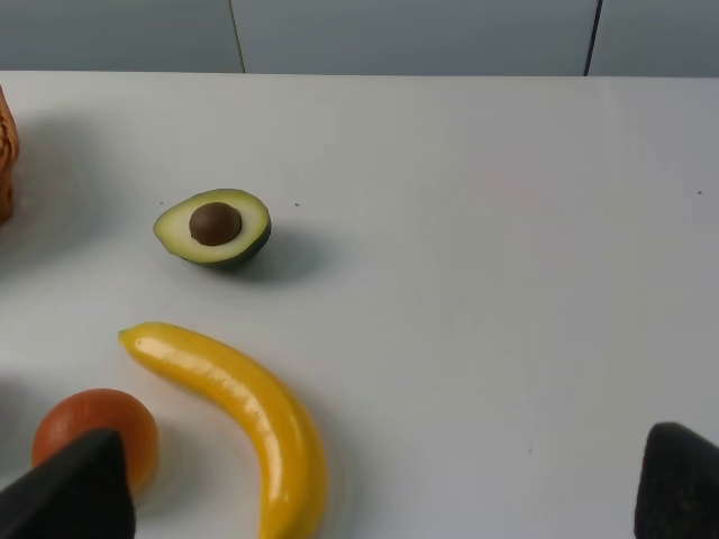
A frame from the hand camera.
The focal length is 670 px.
What is the distance between the camera and the spot at <71, 153>?
[A] 3.232 meters
[B] 1.061 meters
[C] 0.608 meters
[D] 1.852 meters
[C]
distance from camera to the spot at <267, 421>?
[A] 0.372 meters
[B] 0.225 meters
[A]
Is the spot at <488, 29> nearer to the camera than the spot at <214, 319>, or the other way round?
[A] the spot at <214, 319>
[B] the spot at <488, 29>
[A]
